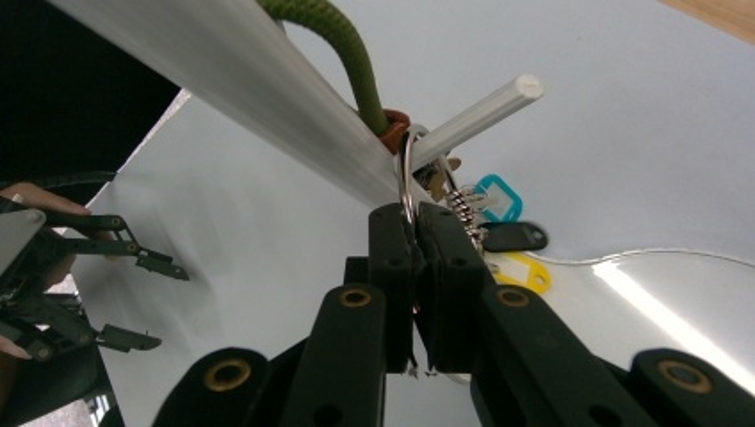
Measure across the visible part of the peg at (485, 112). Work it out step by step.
True size ≈ 3.4 cm
Edges: (413, 155), (540, 80)
Size in pixels = √((540 − 413)² + (155 − 80)²) = 147 px
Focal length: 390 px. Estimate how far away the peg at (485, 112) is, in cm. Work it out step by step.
Depth = focal length × true size ÷ size in pixels = 390 × 3.4 ÷ 147 = 9.0 cm
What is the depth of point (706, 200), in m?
0.21
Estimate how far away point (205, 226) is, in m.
0.34
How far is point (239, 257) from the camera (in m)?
0.32
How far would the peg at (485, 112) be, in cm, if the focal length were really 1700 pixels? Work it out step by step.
Depth = focal length × true size ÷ size in pixels = 1700 × 3.4 ÷ 147 = 39.3 cm
